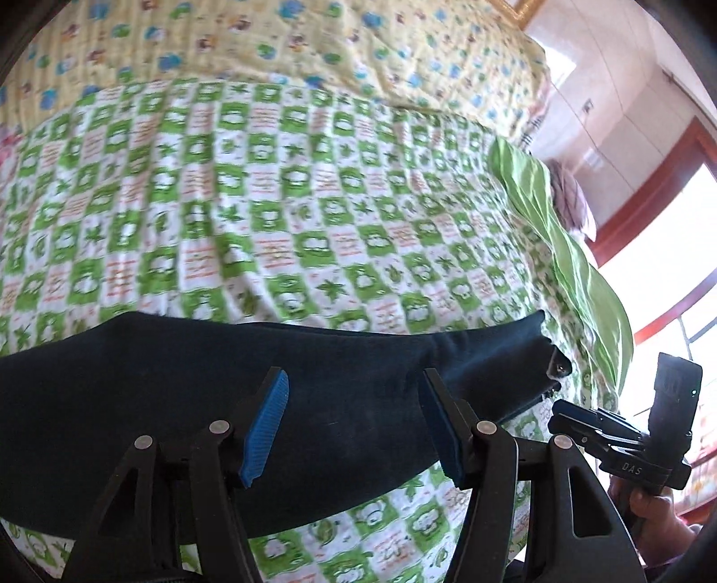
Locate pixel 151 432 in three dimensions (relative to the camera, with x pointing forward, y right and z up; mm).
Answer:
(132, -134, -87)

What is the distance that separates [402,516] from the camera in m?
0.179

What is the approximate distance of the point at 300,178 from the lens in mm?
305

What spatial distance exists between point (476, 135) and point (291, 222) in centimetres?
47.8

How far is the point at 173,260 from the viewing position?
0.682 ft

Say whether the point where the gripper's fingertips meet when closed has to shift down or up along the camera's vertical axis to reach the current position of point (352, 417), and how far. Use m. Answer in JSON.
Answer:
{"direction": "down", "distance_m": 0.056}

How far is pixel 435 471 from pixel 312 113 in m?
0.450

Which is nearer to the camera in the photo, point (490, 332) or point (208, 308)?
point (208, 308)

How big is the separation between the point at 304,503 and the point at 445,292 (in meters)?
0.268

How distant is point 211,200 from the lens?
241 millimetres

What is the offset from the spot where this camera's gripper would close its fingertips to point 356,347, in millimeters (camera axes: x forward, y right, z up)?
(94, 4, -3)

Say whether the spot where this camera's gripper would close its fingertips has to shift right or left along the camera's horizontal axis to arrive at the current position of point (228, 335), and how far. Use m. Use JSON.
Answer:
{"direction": "left", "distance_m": 0.089}

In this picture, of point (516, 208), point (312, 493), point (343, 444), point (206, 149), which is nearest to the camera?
point (312, 493)

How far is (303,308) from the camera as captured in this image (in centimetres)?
23.8

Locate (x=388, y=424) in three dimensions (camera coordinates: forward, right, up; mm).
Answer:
(211, 30, -102)

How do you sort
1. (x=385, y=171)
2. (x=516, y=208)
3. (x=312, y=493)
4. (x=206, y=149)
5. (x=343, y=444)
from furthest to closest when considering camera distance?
(x=516, y=208) > (x=385, y=171) > (x=206, y=149) > (x=343, y=444) > (x=312, y=493)

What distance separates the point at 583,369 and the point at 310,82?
0.658 m

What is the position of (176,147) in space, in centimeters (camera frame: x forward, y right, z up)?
(23.0, -19.9, 17.4)

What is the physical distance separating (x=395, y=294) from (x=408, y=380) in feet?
0.298

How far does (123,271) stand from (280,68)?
13.97 inches

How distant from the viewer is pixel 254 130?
278mm

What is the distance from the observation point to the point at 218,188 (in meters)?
0.246

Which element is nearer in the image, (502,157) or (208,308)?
(208,308)

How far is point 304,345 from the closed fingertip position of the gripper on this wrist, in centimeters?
8.4

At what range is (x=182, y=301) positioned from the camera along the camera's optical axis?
0.198m

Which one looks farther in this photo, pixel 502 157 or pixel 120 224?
pixel 502 157

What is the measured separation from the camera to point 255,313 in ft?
0.722
